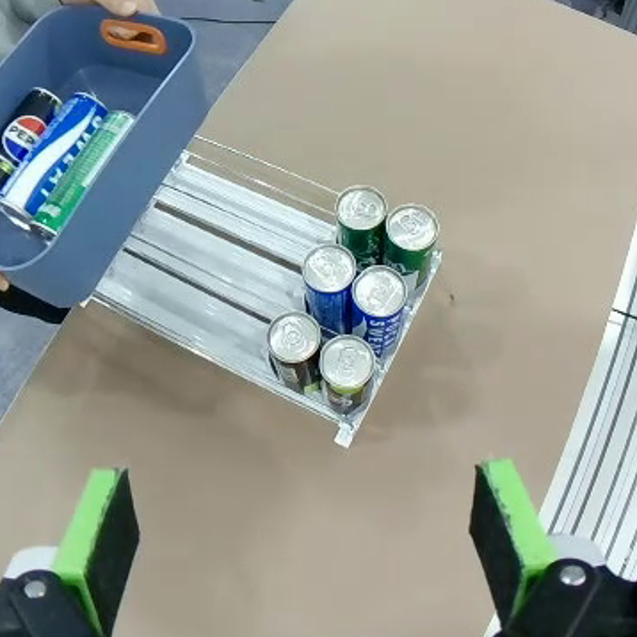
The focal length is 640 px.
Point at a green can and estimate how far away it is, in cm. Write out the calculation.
Pixel: (360, 205)
Edges: (338, 227), (383, 227)
Size in pixels = 383 − 338 = 45 px
True size ≈ 4.4 cm
Distance = focal length × true size ÷ size in pixels = 640 × 4.4 ÷ 45 = 62.6 cm
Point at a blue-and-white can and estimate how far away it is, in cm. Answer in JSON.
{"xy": [75, 125], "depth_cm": 59.2}
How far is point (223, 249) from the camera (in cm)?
77.5
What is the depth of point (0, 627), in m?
0.089
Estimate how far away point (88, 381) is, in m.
0.720
